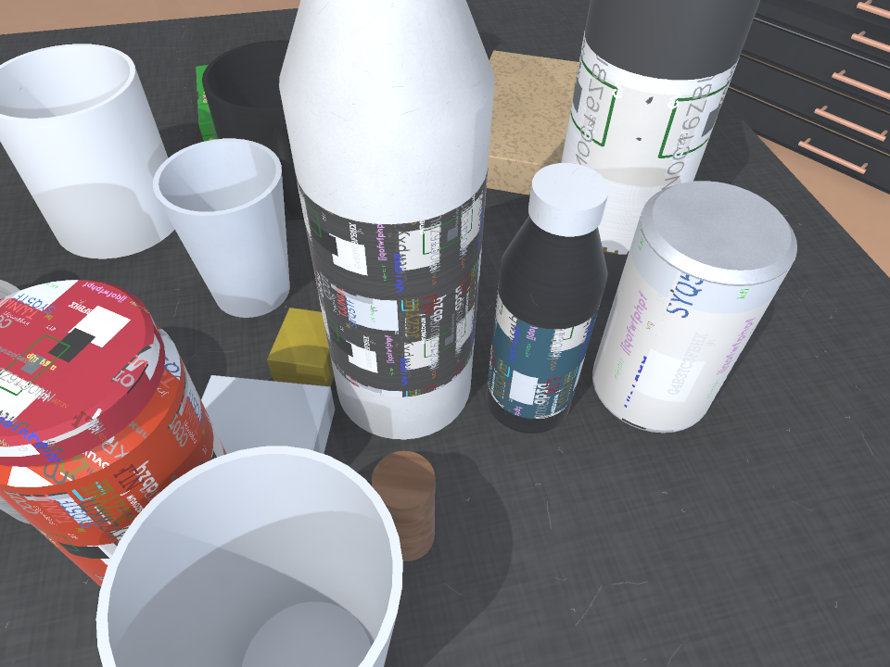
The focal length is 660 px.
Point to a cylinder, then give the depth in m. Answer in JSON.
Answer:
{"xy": [408, 499], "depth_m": 0.271}

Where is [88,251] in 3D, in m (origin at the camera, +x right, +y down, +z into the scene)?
(-0.233, -0.054, 0.433)

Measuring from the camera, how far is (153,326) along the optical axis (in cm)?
20.4

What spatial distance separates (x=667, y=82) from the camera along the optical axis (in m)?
0.307

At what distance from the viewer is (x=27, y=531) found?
0.318 meters

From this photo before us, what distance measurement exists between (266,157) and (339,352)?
130 millimetres

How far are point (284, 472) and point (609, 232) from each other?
0.781 feet

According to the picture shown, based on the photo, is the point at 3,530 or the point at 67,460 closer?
the point at 67,460

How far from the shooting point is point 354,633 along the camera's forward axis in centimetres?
28.7

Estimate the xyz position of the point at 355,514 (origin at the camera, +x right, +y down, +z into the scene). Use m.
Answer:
(-0.031, 0.062, 0.228)

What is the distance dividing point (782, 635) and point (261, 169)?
0.352m

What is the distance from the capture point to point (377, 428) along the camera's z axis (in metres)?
0.349

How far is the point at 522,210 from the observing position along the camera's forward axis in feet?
1.562

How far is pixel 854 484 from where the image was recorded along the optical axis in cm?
34.1

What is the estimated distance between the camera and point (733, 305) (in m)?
0.276

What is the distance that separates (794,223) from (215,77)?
1.351ft

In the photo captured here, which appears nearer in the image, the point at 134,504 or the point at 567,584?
the point at 134,504

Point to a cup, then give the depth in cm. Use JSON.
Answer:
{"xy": [235, 236], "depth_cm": 34.8}
